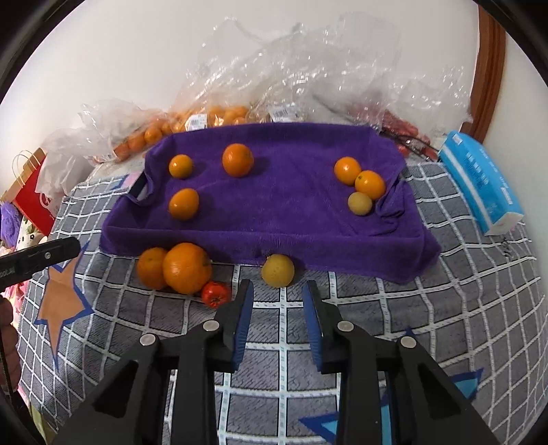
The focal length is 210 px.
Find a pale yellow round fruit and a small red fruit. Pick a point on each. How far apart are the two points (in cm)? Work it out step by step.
Pale yellow round fruit: at (360, 203), depth ≈ 19.8 cm
Small red fruit: at (215, 293), depth ≈ 15.7 cm
Offset in the image plane ≈ 15.2 cm
Depth offset = 19.8 - 15.7 = 4.1 cm
Distance = √(offset in the image plane² + depth offset²) = √(15.2² + 4.1²) = 15.7 cm
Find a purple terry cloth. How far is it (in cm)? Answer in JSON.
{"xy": [274, 212], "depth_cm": 22.0}
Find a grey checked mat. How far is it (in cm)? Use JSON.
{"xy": [445, 328], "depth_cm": 12.7}
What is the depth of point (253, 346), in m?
0.14
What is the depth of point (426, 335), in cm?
12.9
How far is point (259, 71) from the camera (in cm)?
28.5
